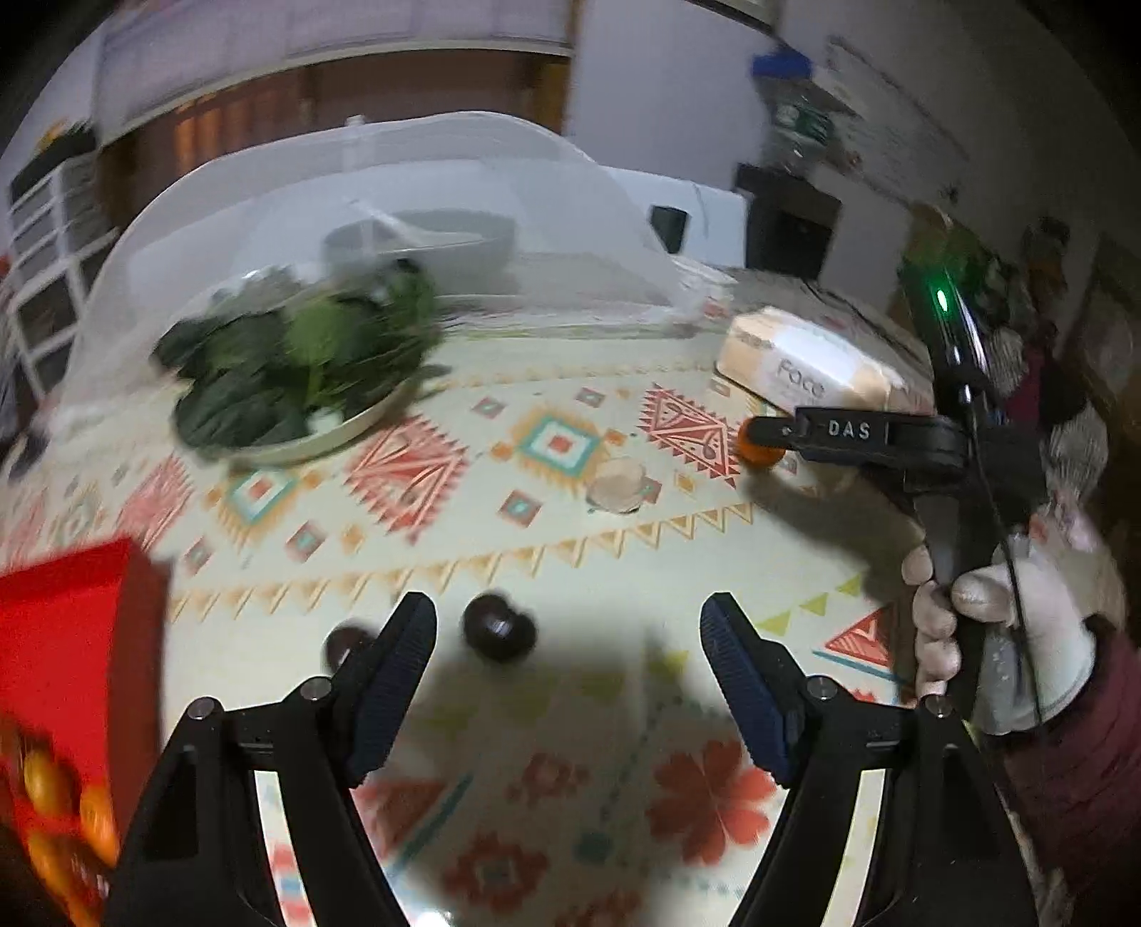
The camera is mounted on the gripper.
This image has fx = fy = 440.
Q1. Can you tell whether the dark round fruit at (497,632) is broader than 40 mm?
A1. No.

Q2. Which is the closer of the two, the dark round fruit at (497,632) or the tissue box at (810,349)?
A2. The dark round fruit.

